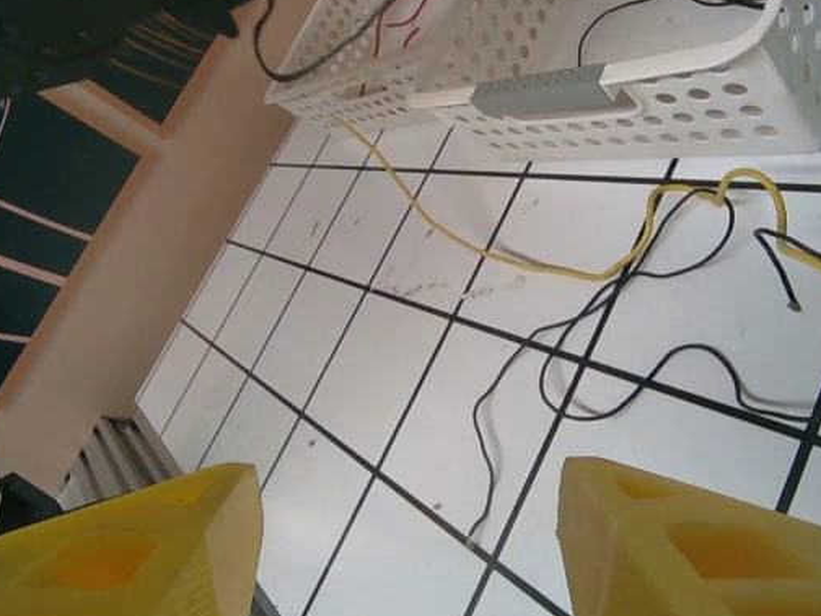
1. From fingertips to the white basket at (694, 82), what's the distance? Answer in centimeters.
about 22.1 cm
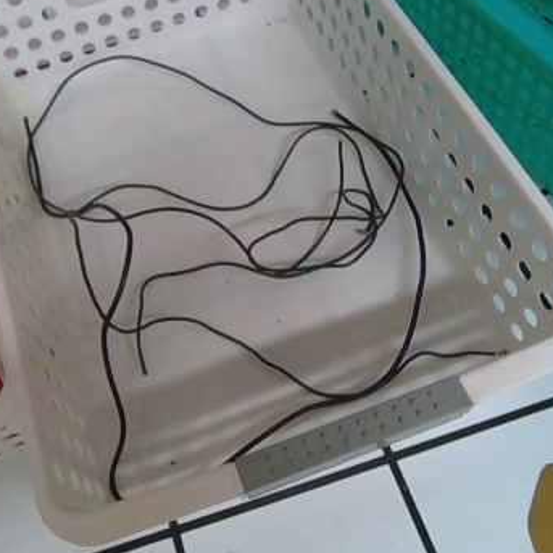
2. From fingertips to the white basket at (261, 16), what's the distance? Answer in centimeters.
about 36.9 cm
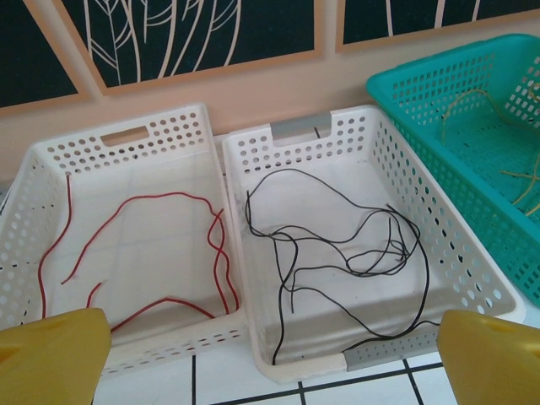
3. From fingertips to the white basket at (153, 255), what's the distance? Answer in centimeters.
about 35.2 cm
